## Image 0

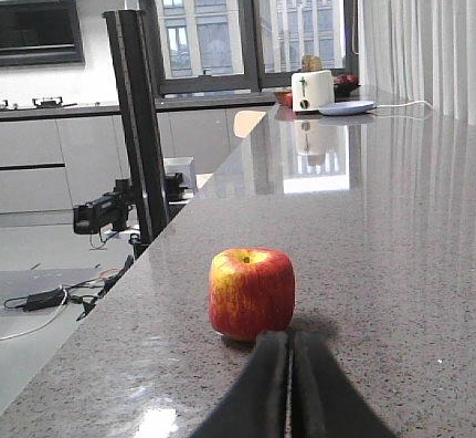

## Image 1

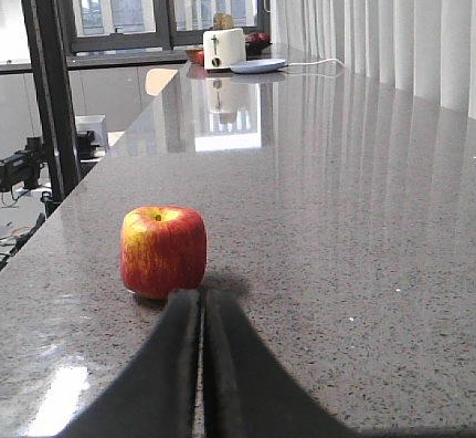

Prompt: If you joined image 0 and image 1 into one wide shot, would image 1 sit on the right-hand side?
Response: Yes

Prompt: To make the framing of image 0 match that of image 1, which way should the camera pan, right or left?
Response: Right

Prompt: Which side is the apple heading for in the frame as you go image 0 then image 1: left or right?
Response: Left

